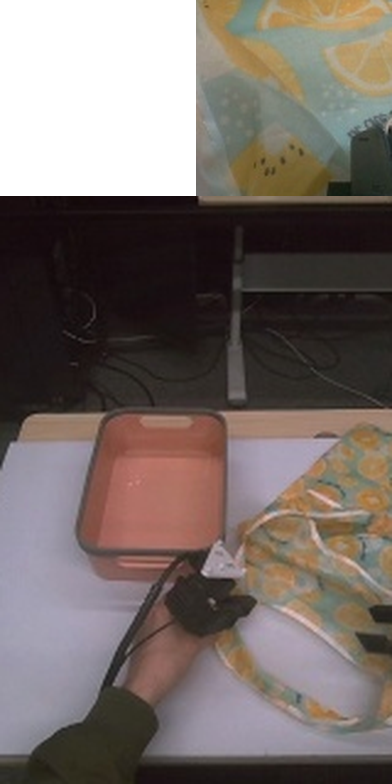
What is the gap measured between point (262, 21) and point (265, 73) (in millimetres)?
28

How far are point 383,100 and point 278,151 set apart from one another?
1.25 inches

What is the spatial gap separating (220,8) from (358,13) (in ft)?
0.142

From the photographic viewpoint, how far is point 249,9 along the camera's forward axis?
0.426ft

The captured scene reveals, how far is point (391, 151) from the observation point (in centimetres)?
8.8

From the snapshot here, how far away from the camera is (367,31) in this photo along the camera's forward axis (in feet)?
0.391

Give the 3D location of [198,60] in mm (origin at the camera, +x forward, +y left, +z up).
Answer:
(100, 22, 9)

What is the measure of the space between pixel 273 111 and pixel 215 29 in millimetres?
27

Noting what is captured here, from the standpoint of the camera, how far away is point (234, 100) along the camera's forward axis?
97 millimetres

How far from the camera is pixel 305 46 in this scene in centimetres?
11.6

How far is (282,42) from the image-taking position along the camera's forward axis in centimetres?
11.7

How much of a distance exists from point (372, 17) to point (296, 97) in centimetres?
4.2

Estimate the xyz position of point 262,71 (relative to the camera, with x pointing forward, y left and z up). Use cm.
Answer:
(10.4, 0.8, 0.7)

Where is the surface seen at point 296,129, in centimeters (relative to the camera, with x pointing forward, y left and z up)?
(9.7, -0.1, -0.8)

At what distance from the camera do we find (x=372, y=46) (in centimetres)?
11.5

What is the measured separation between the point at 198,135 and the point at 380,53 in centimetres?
5.5

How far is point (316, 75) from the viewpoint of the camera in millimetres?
109

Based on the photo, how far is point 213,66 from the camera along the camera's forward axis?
10.0cm
